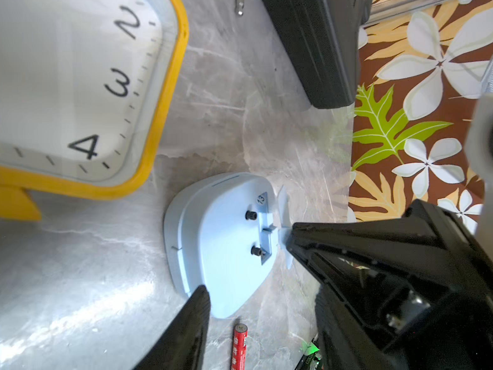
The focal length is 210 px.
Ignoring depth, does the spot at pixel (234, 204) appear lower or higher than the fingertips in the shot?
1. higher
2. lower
1

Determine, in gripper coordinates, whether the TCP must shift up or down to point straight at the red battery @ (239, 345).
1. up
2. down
2

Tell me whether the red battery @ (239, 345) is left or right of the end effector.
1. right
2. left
2

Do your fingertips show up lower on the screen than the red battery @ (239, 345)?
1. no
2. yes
1

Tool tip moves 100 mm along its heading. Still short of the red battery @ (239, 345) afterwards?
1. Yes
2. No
2

